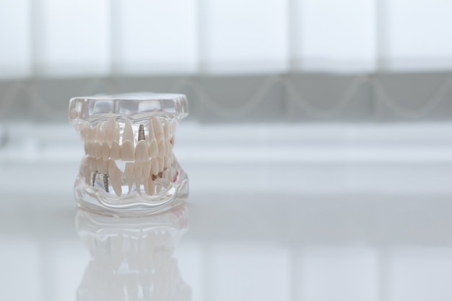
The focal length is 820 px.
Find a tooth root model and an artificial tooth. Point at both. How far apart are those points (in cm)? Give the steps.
Tooth root model: pixel (128, 152), depth ≈ 46.7 cm
Artificial tooth: pixel (115, 177), depth ≈ 46.9 cm
Gap across the image ≈ 1.7 cm
Depth gap = 46.9 - 46.7 = 0.2 cm
Total distance = √(gap across the image² + depth gap²) = √(1.7² + 0.2²) = 1.7 cm
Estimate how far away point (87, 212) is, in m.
0.495
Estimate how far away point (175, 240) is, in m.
0.439
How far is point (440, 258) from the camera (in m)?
0.401
